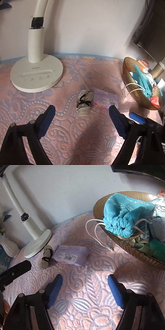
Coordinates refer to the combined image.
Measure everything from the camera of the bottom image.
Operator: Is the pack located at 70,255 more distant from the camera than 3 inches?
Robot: Yes
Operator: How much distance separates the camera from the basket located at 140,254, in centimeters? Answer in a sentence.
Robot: Looking through the camera, the basket located at 140,254 is about 6.0 centimeters away.
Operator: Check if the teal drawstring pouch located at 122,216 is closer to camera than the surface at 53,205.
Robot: Yes
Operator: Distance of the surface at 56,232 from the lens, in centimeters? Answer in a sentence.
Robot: The surface at 56,232 has a depth from the camera of 29.1 centimeters.
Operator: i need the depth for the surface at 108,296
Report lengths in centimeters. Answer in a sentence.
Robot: From the viewpoint of this photo, the surface at 108,296 is 10.2 centimeters away.
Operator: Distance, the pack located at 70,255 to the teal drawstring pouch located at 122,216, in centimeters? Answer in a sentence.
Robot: A string stretched from the pack located at 70,255 to the teal drawstring pouch located at 122,216 would measure 12.0 centimeters.
